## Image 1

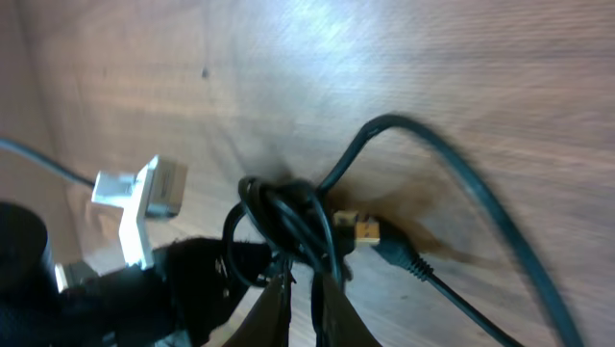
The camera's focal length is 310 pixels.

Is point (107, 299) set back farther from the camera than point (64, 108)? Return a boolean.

false

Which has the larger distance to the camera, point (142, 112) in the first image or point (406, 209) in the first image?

point (142, 112) in the first image

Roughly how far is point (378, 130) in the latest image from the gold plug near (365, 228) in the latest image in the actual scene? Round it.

roughly 6 centimetres

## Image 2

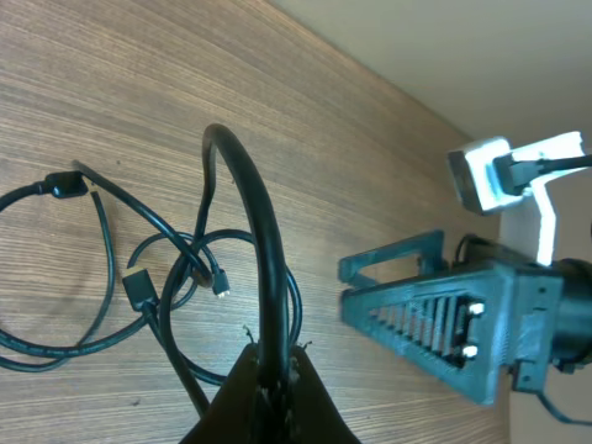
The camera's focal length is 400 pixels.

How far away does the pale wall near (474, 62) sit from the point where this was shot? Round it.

roughly 61 centimetres

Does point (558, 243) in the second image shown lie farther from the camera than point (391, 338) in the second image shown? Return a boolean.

true

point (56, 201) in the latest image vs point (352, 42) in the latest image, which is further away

point (352, 42) in the latest image

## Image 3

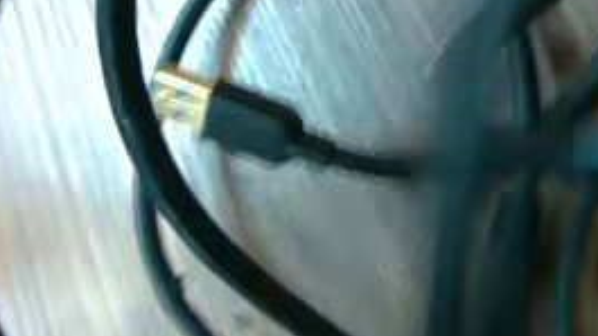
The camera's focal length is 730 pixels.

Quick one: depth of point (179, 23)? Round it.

roughly 22 centimetres

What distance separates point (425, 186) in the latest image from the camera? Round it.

roughly 16 centimetres

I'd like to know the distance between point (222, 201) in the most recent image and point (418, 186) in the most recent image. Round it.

roughly 6 centimetres

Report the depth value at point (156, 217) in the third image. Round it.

roughly 22 centimetres

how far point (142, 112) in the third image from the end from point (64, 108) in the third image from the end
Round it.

roughly 33 centimetres

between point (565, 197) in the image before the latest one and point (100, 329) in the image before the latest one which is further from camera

point (565, 197) in the image before the latest one

